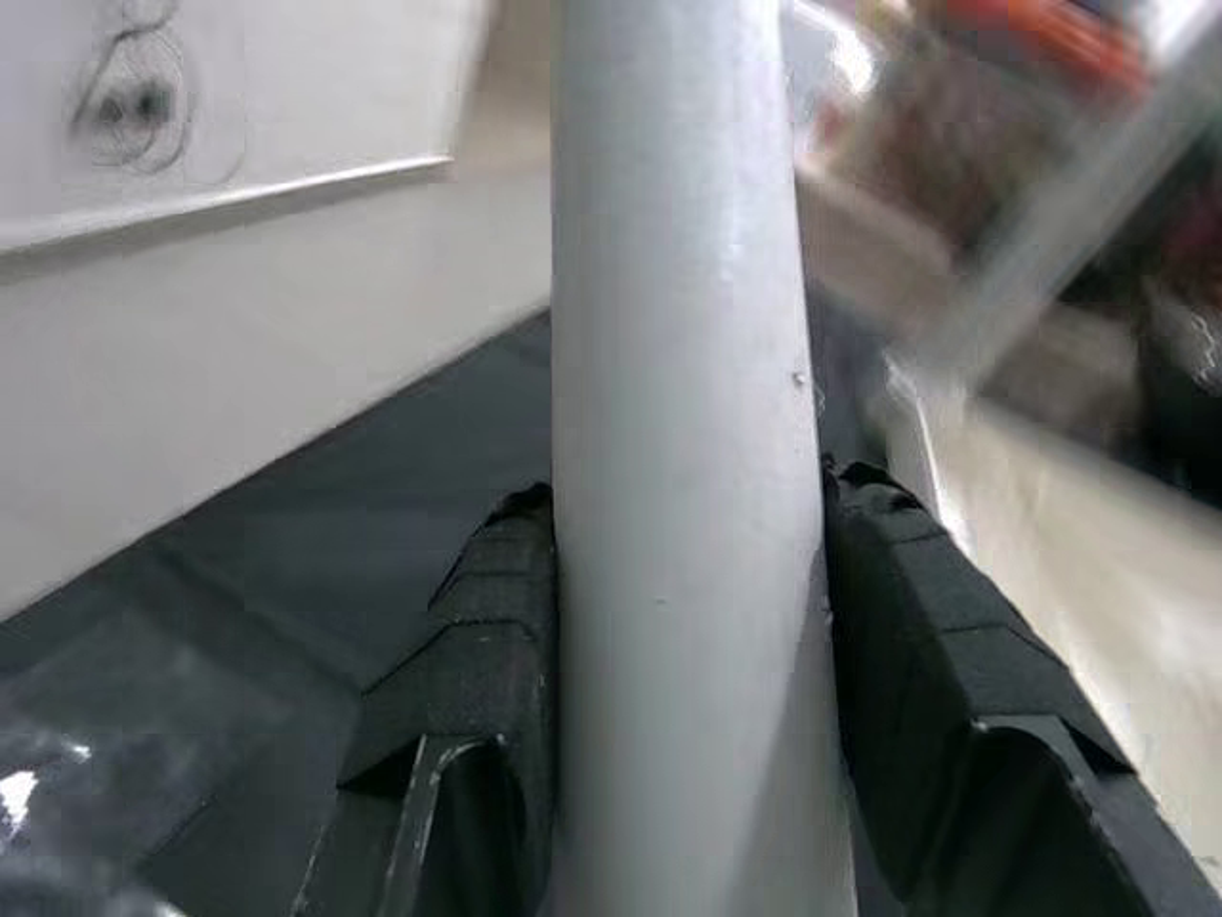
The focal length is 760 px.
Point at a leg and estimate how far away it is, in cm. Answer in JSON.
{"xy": [686, 478], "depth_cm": 7.8}
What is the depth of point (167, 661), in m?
0.223
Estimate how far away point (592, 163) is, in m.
0.089
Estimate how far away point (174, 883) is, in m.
0.181
